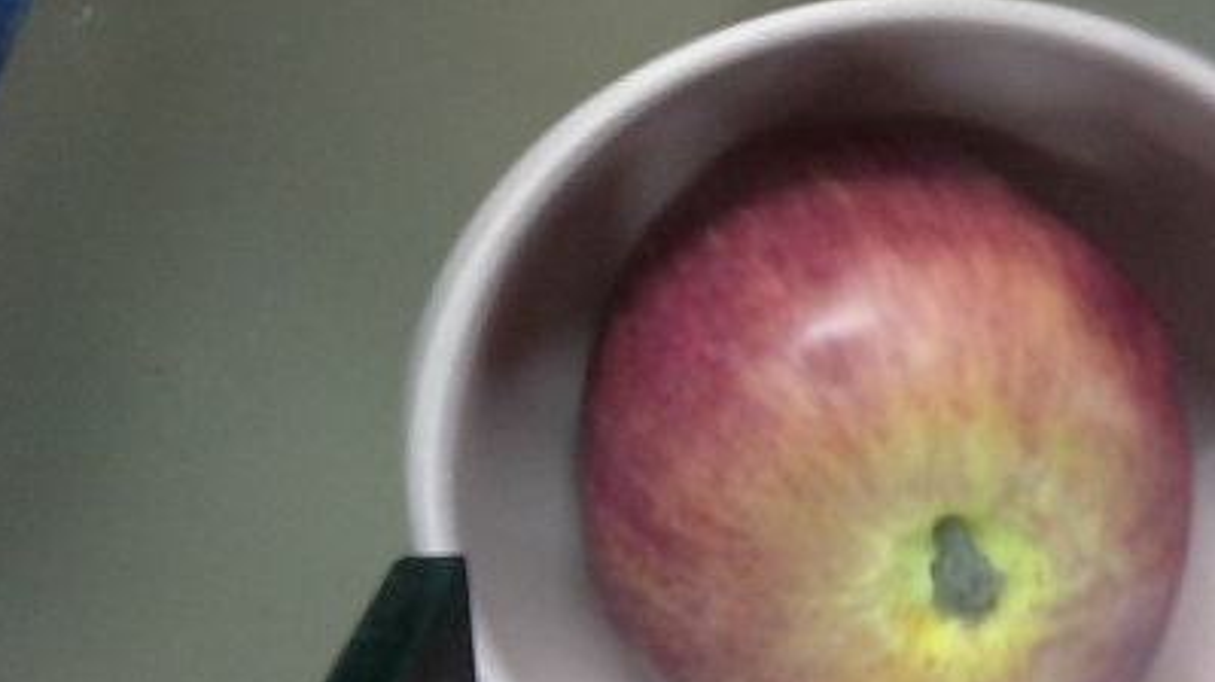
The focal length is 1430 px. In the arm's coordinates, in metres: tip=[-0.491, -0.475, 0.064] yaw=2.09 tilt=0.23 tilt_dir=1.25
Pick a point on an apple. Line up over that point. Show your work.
Apple: pixel (890, 449)
Going straight down, the gripper lands at: (878, 561)
Error right in the image ~ 0.002 m
Error up in the image ~ 0.012 m
Image right, in the arm's axes = (cos(yaw), sin(yaw)) = (cos(2.09), sin(2.09)) = (-0.496, 0.868)
Image up, in the arm's axes = (-sin(yaw), cos(yaw)) = (-0.868, -0.496)
Move = error right * image right + error up * image up = 0.002 * (-0.496, 0.868) + 0.012 * (-0.868, -0.496) = (-0.011, -0.004) m
Target = tip + move = (-0.491, -0.475) + (-0.011, -0.004) = (-0.502, -0.479) m
Distance to move = sqrt((-0.011)**2 + (-0.004)**2) = 0.012 m
Lined up already (within 0.02 m)? 0.012 < 0.02, so yes
